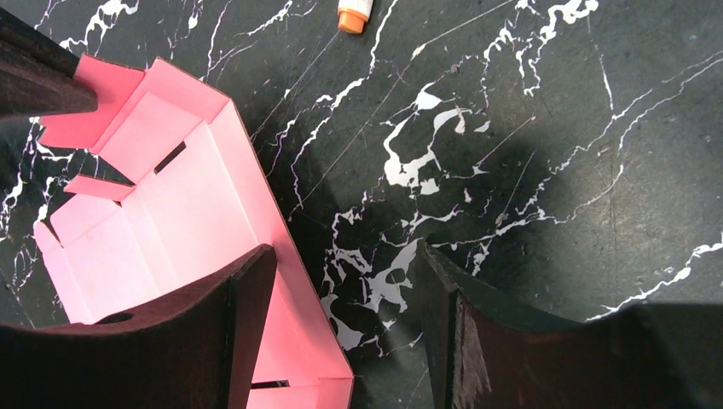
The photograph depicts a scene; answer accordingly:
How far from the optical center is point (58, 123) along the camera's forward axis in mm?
156

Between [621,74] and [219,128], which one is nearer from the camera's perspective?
[621,74]

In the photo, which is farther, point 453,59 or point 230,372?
point 453,59

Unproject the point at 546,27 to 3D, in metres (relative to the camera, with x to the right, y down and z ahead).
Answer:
(0.063, -0.062, 0.126)

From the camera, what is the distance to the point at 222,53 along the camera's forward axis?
0.183 metres

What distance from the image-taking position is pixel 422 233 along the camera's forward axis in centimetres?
15.3

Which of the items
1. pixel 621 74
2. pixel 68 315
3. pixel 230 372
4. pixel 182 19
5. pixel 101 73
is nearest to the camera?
pixel 230 372

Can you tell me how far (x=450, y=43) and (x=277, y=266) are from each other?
0.367ft

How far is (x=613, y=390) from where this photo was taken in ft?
0.131

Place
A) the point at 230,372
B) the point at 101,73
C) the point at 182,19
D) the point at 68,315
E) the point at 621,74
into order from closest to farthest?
the point at 230,372 → the point at 621,74 → the point at 101,73 → the point at 182,19 → the point at 68,315

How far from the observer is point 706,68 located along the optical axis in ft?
0.362

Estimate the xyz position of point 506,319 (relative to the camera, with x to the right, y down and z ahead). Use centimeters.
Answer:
(2.8, 2.1, 7.0)

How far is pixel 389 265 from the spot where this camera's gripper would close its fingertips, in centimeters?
2.4

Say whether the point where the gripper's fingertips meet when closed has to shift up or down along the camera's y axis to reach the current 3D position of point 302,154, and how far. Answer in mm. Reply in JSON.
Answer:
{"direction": "up", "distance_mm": 42}

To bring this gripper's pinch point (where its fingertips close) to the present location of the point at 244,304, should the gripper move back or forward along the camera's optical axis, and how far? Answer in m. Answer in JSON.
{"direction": "back", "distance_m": 0.040}

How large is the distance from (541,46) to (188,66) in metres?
0.168

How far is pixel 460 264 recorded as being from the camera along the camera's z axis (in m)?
0.148

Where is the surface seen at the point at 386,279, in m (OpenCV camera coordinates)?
(0.011, 0.031, 0.163)

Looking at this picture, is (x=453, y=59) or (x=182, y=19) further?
(x=182, y=19)

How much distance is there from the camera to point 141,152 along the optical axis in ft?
0.595

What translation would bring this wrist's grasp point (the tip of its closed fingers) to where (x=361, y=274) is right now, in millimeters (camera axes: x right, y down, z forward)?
(7, 12, 18)

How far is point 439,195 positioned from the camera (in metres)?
0.148

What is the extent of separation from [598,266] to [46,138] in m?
0.232

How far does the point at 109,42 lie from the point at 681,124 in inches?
10.92

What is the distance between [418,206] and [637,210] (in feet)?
0.247

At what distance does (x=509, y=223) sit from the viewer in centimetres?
13.9
